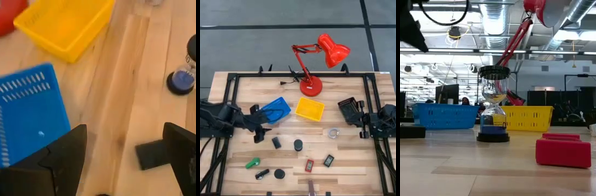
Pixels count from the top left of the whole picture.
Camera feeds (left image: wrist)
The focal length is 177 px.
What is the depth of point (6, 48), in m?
0.337
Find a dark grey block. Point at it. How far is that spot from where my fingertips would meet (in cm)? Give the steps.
Where the fingertips would meet: pixel (127, 130), depth ≈ 11.0 cm
Dark grey block: pixel (153, 154), depth ≈ 24.8 cm
Ahead = object depth − fingertip depth = 24.8 − 11.0 = 13.8 cm
Right of the fingertips ≈ 4.9 cm
Down from the fingertips ≈ 5.8 cm
Total distance = √(ahead² + right² + down²) = √(13.8² + 4.9² + 5.8²) = 15.8 cm
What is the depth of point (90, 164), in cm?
25.8
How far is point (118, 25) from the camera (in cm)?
35.8
